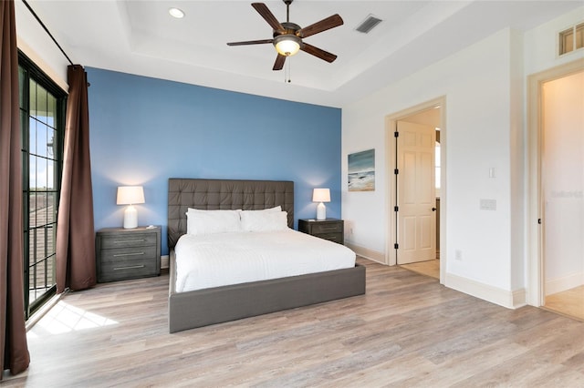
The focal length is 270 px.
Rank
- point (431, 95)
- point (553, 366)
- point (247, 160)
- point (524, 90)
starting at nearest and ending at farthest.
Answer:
1. point (553, 366)
2. point (524, 90)
3. point (431, 95)
4. point (247, 160)

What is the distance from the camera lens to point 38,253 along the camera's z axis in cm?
285

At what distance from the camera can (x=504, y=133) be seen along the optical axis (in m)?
2.91

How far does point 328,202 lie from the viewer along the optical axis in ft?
18.3

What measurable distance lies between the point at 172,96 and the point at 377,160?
362 cm

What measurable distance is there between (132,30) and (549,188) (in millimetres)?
5575

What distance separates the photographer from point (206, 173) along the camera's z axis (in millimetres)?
4539

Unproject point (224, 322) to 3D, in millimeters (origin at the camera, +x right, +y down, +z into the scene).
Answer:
(-631, 1214, 2500)

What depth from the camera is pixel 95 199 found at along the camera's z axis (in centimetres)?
388

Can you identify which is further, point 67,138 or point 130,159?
point 130,159

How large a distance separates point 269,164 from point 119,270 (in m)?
2.87

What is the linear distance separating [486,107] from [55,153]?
517cm

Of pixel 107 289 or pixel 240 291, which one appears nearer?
pixel 240 291

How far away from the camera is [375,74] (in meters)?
4.01

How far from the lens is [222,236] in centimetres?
374

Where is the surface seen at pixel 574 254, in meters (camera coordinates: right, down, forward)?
(3.70, 0.79, 3.48)

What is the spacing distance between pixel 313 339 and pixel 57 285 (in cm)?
302

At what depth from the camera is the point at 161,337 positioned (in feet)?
7.33

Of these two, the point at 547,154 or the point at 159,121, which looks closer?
the point at 547,154

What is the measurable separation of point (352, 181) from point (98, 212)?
434cm

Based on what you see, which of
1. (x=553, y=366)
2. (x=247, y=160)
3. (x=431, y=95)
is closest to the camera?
(x=553, y=366)

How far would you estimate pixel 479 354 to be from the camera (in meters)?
2.02

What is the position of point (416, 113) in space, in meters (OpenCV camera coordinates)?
(1.90, -1.23, 4.06)
